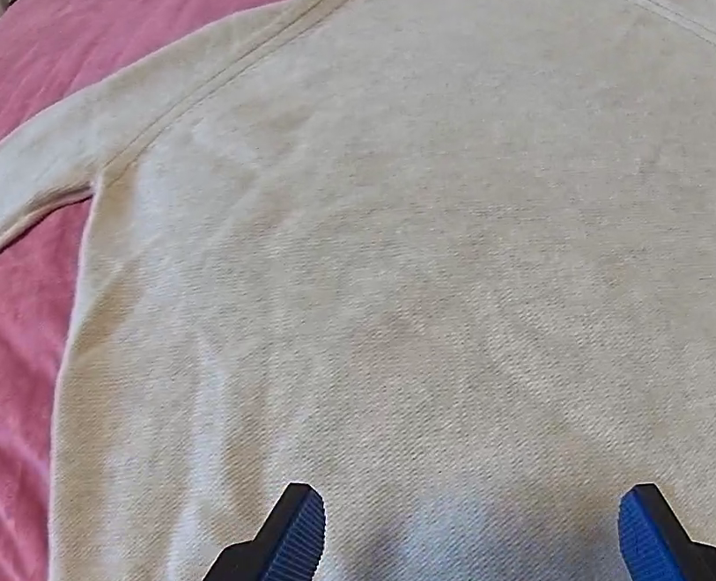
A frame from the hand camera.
Depth comparison of the surface at (x=148, y=185) and the surface at (x=231, y=302): the farther is the surface at (x=148, y=185).
The distance from the camera to the surface at (x=589, y=163) is 0.248 meters.
The camera's distance to the surface at (x=580, y=550) comes out to 0.153 meters.
From the camera's viewpoint, the closer of the surface at (x=260, y=89) and the surface at (x=454, y=182) is the surface at (x=454, y=182).
In the real scene, the surface at (x=148, y=185) and the surface at (x=580, y=550) are separated by 0.278 meters, point to point.
The range from the camera to the surface at (x=247, y=25) is 0.357 meters.
